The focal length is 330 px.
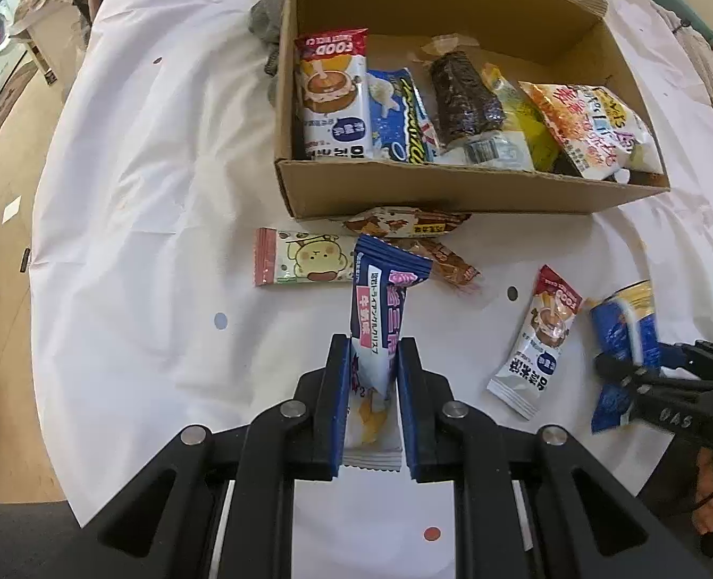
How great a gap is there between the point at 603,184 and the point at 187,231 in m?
0.267

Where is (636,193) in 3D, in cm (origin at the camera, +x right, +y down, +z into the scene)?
(20.3, -6.5, 16.5)

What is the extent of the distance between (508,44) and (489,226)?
20.0 cm

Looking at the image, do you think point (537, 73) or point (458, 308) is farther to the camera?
point (537, 73)

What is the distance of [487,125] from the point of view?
0.196 metres

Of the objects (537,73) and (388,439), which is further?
(537,73)

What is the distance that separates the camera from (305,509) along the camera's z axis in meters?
0.161

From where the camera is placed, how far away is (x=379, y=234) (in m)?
0.202

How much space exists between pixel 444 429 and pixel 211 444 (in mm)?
57

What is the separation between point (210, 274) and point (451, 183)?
152 millimetres

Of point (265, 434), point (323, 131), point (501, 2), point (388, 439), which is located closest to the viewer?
point (265, 434)

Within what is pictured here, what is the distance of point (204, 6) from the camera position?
257mm

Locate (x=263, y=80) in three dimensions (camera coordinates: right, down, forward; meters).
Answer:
(-0.086, -0.185, 0.241)

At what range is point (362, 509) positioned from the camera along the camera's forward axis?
6.46 inches

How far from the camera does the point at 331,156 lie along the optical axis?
155 mm

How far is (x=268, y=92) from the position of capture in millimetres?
237

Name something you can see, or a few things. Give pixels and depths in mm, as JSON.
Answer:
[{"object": "cardboard box", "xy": [455, 189], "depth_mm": 164}, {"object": "worktop", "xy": [157, 242], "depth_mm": 194}]

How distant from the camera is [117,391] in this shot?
0.556 feet
